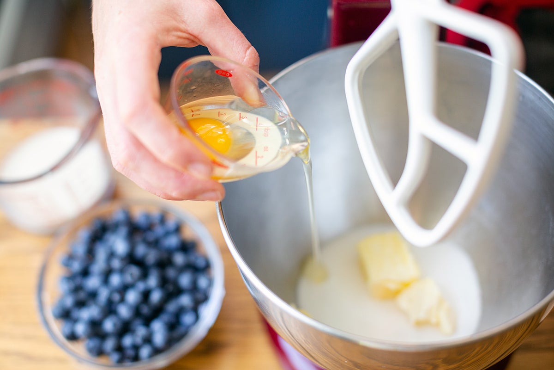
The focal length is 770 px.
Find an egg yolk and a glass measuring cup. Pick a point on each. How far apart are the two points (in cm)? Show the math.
Egg yolk: pixel (212, 133), depth ≈ 42.5 cm
Glass measuring cup: pixel (233, 117), depth ≈ 43.9 cm
Difference in the image plane ≈ 1.5 cm
Depth difference = 43.9 − 42.5 = 1.4 cm
Total distance = √(difference in the image plane² + depth difference²) = √(1.5² + 1.4²) = 2.1 cm
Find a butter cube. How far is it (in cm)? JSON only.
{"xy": [387, 264], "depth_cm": 51.4}
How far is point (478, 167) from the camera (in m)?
0.338
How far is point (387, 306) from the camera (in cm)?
51.0
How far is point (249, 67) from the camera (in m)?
0.435
